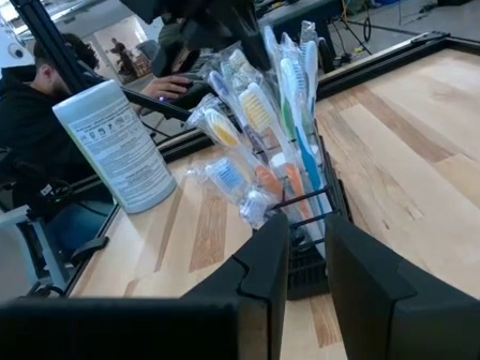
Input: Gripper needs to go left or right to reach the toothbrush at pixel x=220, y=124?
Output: left
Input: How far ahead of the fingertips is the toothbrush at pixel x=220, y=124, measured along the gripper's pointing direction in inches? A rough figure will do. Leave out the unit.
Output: 5
